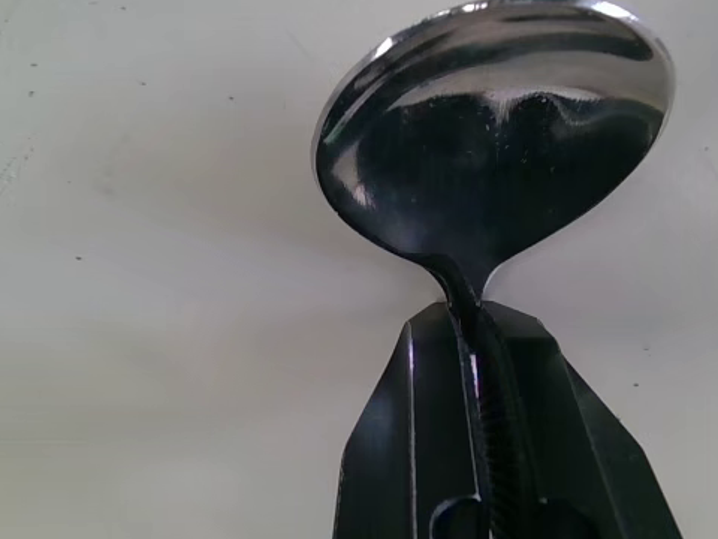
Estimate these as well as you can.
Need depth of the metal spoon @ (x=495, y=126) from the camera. 83 millimeters
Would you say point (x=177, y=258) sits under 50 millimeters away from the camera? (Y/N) N
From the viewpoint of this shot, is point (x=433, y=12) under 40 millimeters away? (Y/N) N
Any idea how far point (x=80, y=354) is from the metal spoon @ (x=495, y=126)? 90 millimeters
